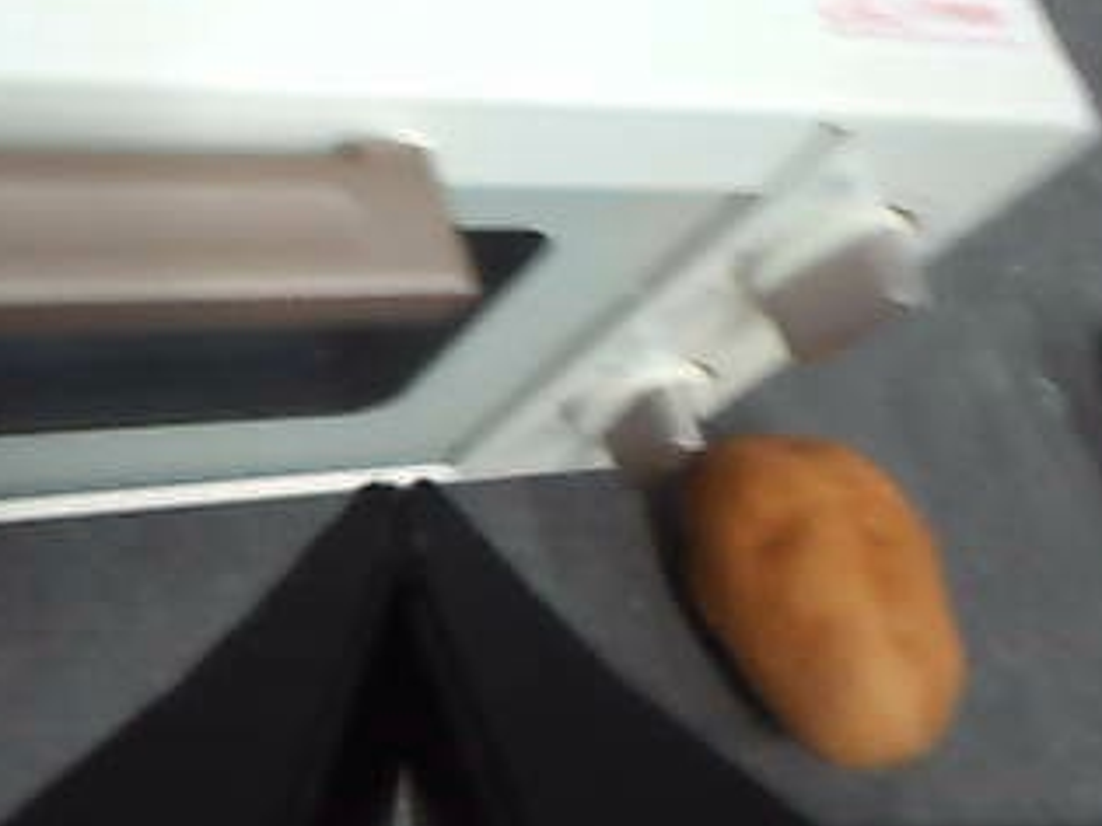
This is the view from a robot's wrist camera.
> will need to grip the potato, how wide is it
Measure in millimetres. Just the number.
65
